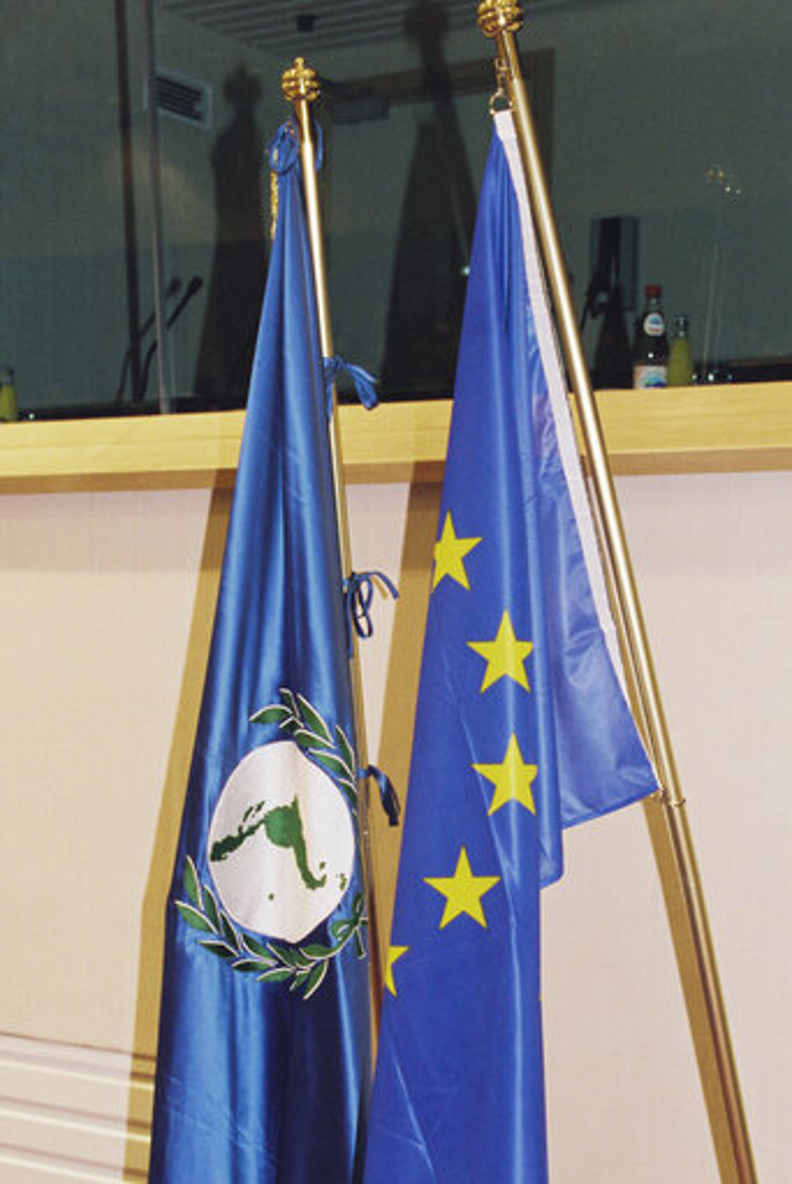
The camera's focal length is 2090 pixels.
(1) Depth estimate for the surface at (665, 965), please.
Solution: roughly 3.53m
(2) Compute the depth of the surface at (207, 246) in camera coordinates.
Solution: roughly 4.06m
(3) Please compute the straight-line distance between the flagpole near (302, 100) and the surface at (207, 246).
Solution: roughly 0.90m
